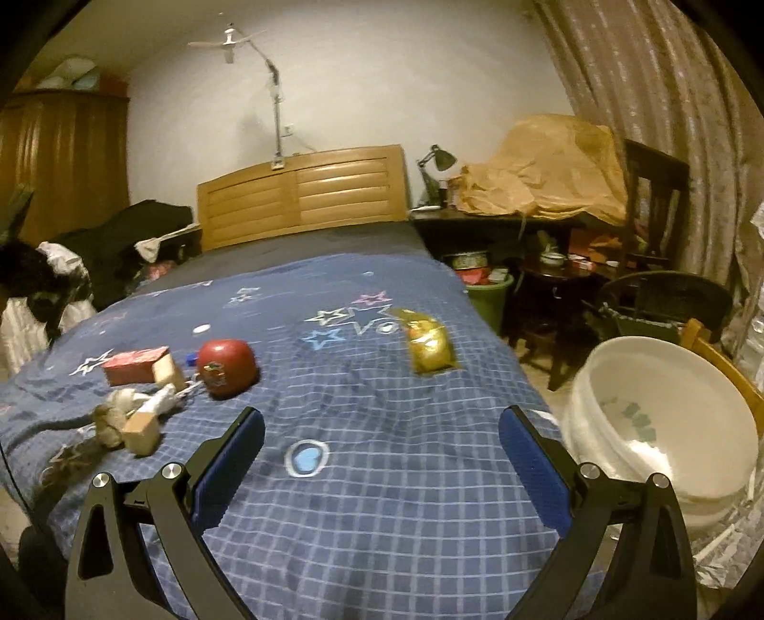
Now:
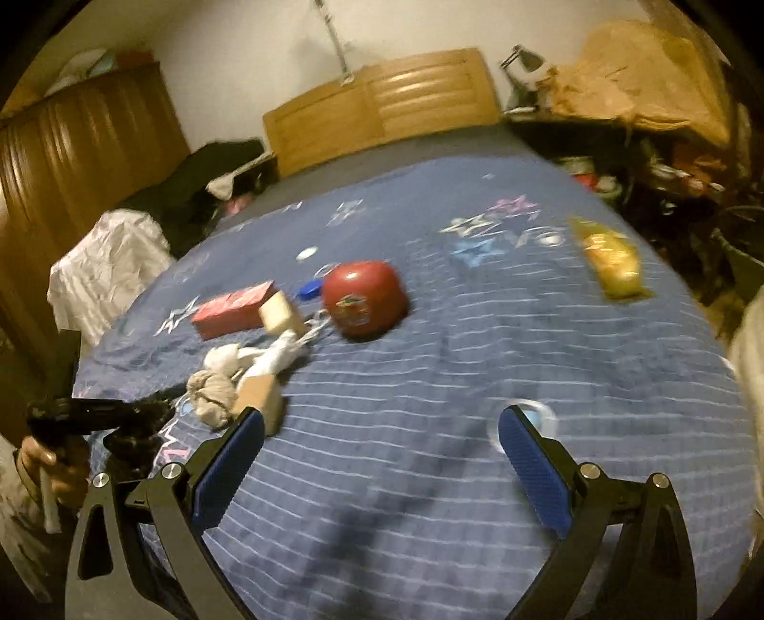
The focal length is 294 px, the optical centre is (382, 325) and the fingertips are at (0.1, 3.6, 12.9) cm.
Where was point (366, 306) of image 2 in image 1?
[223, 372]
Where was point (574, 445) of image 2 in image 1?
[336, 472]
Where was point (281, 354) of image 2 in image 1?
[162, 400]
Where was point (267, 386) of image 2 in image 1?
[148, 420]
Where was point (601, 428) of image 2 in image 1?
[362, 461]
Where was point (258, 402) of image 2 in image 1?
[140, 429]
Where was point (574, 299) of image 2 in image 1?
[382, 373]
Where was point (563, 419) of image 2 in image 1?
[334, 454]
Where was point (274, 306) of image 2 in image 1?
[163, 365]
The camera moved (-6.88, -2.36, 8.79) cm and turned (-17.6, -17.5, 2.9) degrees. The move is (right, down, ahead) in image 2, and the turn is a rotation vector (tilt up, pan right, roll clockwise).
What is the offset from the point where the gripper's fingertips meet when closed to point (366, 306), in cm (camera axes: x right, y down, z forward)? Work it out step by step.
Match in image 1: (223, 372)
Lens distortion: too large to triangulate
Estimated depth: about 25.7 cm
Right of the camera = (x - centre x) * depth / focal length = (366 - 382) * 25.7 / 294 = -1.4 cm
Down from the camera = (y - centre y) * depth / focal length = (306 - 325) * 25.7 / 294 = -1.7 cm
From the fingertips = (right, down, depth) - fingertips = (-1.4, -1.7, 25.7) - (0.1, 3.6, 12.9) = (-1.5, -5.3, 12.8) cm
If I closed now, would that point be between the fingertips? no
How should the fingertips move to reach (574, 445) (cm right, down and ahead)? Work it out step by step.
Match in image 1: (336, 472)
Lens distortion: too large to triangulate
Estimated depth: about 12.9 cm
Right of the camera: about 10.8 cm
Down from the camera: about 6.8 cm
From the fingertips = (right, down, depth) - fingertips = (10.8, 6.8, 12.9) - (0.1, 3.6, 12.9) = (10.7, 3.2, 0.0) cm
If I closed now, would that point be between the fingertips? no
